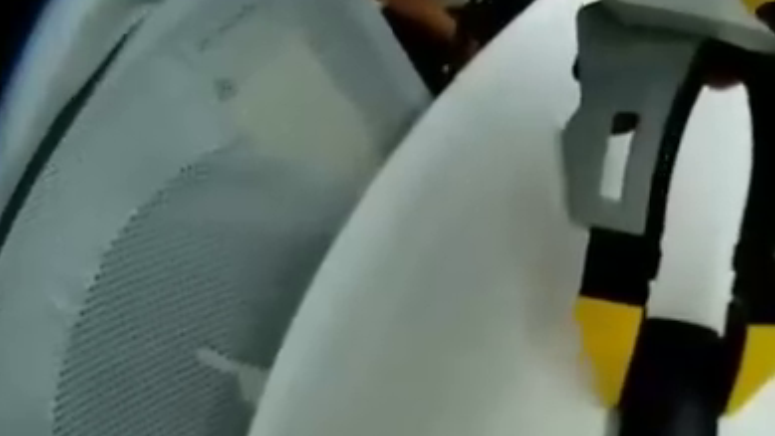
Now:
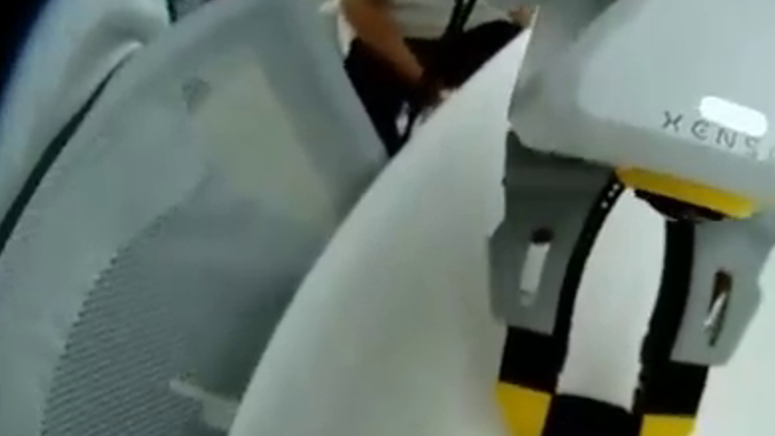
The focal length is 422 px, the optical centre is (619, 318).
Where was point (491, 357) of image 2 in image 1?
[558, 293]
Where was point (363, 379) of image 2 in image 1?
[412, 325]
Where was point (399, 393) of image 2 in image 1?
[454, 338]
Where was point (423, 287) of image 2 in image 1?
[477, 224]
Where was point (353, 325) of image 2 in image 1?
[400, 269]
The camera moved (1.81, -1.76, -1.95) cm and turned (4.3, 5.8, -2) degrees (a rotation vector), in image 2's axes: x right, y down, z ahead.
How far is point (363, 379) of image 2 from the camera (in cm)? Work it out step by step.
Match in image 1: (412, 325)
Lens distortion: too large to triangulate
Depth by eye ≈ 17.6 cm
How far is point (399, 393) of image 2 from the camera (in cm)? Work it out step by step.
Match in image 1: (454, 338)
Lens distortion: too large to triangulate
Depth by eye ≈ 17.8 cm
